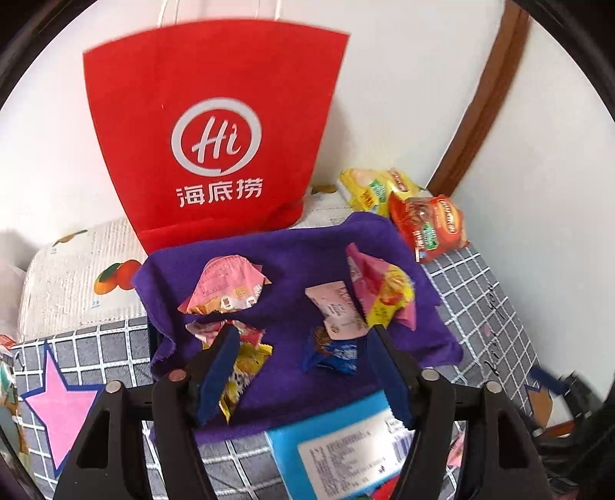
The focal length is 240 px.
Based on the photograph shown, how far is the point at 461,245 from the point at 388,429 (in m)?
0.38

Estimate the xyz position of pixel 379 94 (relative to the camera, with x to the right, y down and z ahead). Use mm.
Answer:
(131, -295, 310)

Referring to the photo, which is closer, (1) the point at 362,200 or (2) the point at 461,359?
(2) the point at 461,359

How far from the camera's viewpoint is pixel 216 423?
0.564 ft

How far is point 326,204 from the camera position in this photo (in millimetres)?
395

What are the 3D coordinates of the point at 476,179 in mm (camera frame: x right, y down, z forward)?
(462, -233, 471)

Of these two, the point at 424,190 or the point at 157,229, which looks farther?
the point at 424,190

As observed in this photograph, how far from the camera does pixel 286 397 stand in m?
0.21

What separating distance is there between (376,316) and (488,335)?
0.817 ft

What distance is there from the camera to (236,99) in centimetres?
15.4

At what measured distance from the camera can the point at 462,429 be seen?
0.20m

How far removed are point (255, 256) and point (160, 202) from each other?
0.13m

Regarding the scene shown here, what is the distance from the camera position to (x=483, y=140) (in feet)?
1.33

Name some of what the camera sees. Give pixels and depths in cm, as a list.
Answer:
- red paper bag [215, 127]: 16.9 cm
- purple cloth [292, 246]: 29.7 cm

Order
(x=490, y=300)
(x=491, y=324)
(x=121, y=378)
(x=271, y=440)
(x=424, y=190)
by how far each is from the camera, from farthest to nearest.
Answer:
1. (x=424, y=190)
2. (x=490, y=300)
3. (x=491, y=324)
4. (x=121, y=378)
5. (x=271, y=440)

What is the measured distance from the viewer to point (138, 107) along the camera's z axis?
0.12 meters

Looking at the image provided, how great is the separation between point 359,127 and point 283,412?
43.7 cm

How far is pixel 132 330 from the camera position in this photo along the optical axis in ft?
0.69
